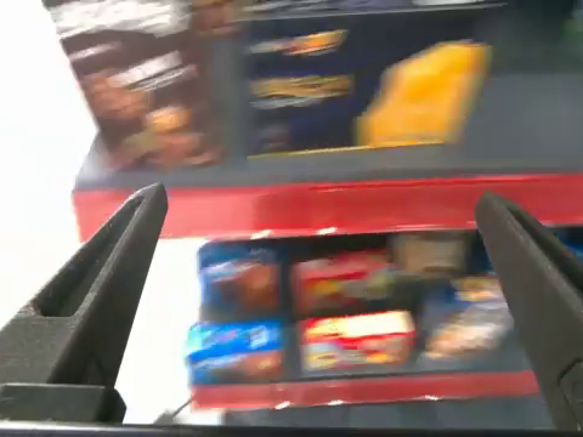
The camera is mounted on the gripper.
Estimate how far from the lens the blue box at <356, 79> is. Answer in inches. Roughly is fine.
roughly 10 in
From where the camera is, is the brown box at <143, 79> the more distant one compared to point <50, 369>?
yes
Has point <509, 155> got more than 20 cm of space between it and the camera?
yes
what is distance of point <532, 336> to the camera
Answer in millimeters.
roughly 97 mm
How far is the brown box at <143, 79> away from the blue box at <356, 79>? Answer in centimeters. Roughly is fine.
roughly 13 cm
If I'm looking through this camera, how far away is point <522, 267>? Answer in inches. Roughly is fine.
roughly 4 in
